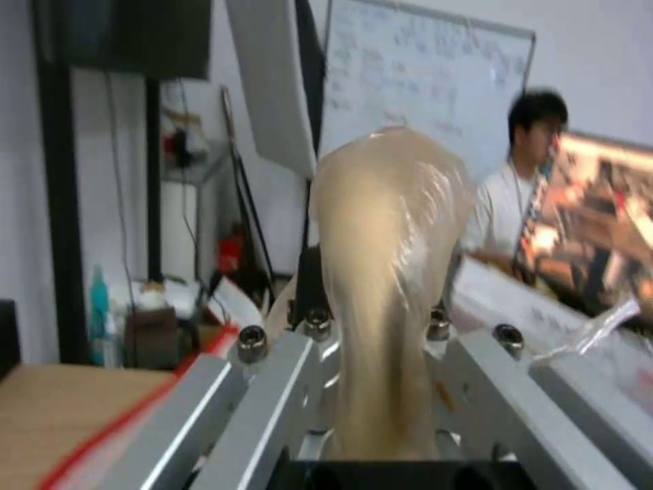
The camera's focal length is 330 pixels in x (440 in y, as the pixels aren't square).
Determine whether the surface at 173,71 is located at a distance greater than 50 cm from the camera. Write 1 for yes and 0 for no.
1
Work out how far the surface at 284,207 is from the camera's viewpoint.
That's 115.2 in.
